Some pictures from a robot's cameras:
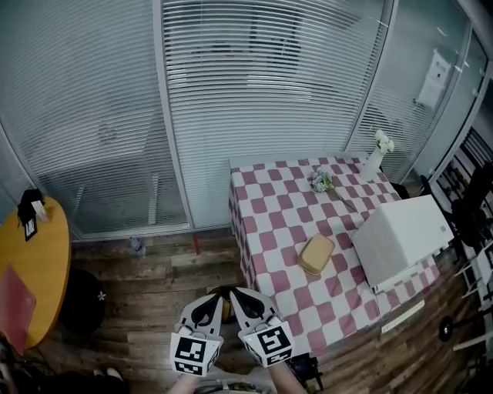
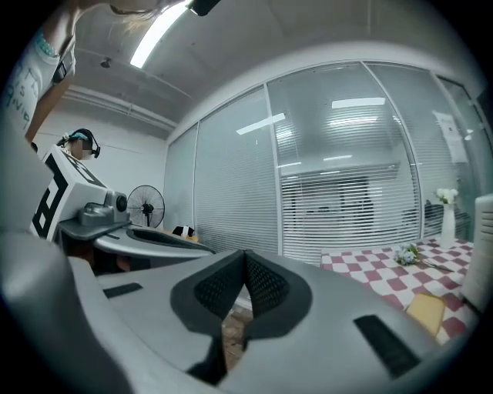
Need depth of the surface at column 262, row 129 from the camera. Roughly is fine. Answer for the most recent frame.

Depth: 38 inches.

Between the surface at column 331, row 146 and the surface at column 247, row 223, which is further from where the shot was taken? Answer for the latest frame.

The surface at column 247, row 223, it's more distant.

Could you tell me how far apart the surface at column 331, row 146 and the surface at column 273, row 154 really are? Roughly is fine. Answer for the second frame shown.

roughly 17 inches

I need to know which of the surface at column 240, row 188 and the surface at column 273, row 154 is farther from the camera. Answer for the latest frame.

Looks like the surface at column 240, row 188.

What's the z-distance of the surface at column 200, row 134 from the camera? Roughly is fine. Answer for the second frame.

Approximately 58 inches.

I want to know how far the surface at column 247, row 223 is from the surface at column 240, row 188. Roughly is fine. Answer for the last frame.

About 13 inches, straight-line.

